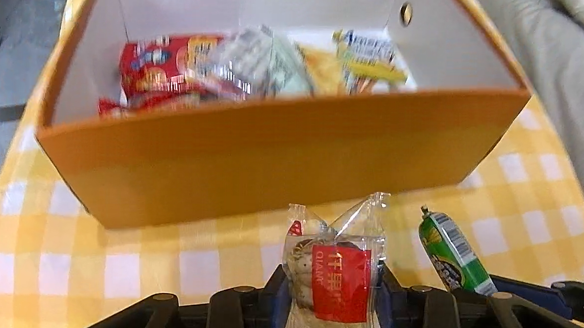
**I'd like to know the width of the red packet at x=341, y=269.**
0.8 inches.

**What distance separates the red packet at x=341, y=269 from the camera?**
5.0 inches.

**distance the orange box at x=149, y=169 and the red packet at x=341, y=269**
5.0 inches.

